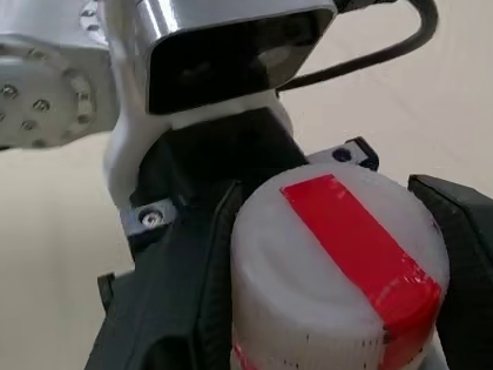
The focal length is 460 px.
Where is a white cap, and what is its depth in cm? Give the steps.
Pixel: (331, 271)
Edge pixels: (233, 284), (447, 284)
Apparent span = 447 - 233 = 214 px
Actual span ~ 3.5 cm
Depth = focal length * actual span / apparent span = 460 * 3.5 / 214 = 7.5 cm
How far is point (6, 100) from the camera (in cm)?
16.6
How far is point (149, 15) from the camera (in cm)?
8.9
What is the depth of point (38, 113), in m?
0.17
